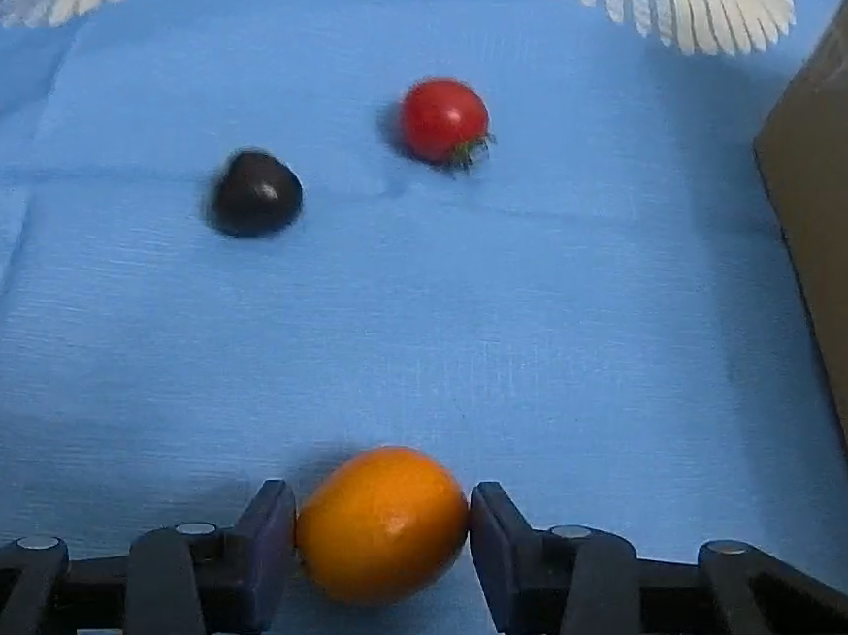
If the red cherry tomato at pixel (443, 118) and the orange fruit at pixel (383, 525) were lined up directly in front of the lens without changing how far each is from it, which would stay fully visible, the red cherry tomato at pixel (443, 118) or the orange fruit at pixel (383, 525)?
The orange fruit.

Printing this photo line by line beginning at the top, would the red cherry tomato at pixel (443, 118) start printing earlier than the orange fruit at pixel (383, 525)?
Yes.

